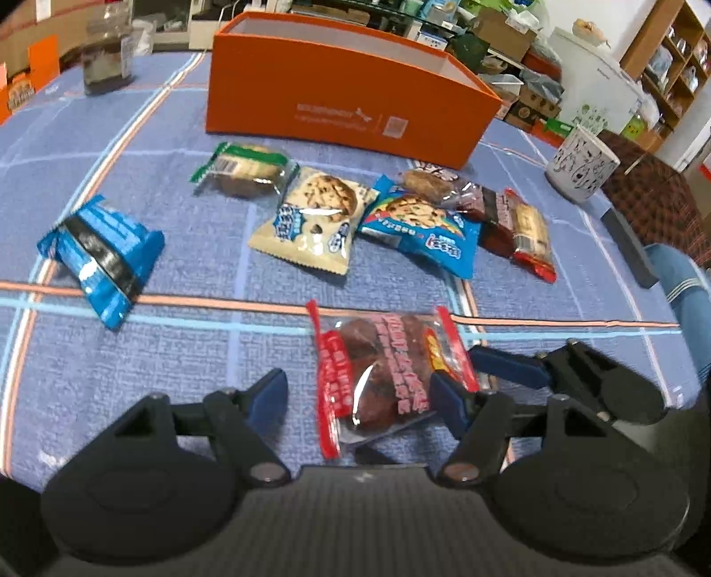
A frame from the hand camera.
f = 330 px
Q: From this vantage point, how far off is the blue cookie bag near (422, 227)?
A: Roughly 0.240 meters.
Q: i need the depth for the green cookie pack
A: 0.223 meters, roughly.
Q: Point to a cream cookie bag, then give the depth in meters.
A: (311, 218), 0.216 meters
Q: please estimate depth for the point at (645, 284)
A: I'd estimate 0.391 meters.
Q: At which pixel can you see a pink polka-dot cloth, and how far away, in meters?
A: This photo doesn't show any pink polka-dot cloth.
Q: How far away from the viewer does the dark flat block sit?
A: About 0.414 meters from the camera.
